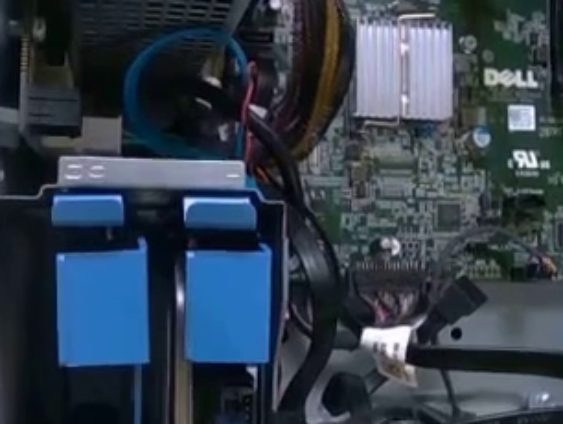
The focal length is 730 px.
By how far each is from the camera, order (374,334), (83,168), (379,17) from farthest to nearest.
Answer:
(379,17), (374,334), (83,168)

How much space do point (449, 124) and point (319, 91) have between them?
0.345 feet

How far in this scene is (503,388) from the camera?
0.35 metres

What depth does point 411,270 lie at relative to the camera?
1.060ft

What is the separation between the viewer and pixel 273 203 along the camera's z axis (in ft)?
0.57

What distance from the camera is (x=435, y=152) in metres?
0.33

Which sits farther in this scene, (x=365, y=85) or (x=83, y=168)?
(x=365, y=85)

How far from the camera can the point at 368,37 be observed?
320mm

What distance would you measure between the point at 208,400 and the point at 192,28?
11.3cm

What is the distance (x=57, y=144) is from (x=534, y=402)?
0.847ft

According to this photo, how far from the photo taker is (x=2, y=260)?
0.565ft

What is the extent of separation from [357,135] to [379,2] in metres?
0.06

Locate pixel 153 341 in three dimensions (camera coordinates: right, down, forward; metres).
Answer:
(-0.031, 0.032, 0.174)

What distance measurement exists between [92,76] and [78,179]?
106 mm

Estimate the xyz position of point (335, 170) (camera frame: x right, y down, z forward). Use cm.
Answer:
(2.3, -1.8, 32.0)

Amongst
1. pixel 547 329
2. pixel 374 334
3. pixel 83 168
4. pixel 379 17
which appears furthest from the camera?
pixel 547 329

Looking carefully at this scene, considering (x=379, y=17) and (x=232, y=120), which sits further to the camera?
(x=379, y=17)

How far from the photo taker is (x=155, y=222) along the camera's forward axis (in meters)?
0.17

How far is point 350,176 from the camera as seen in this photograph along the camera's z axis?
0.32 metres

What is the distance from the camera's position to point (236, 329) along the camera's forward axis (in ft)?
0.56

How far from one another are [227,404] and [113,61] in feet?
0.46

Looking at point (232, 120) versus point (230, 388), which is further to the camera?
point (232, 120)

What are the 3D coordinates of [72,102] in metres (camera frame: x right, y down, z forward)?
(-0.053, -0.028, 0.181)
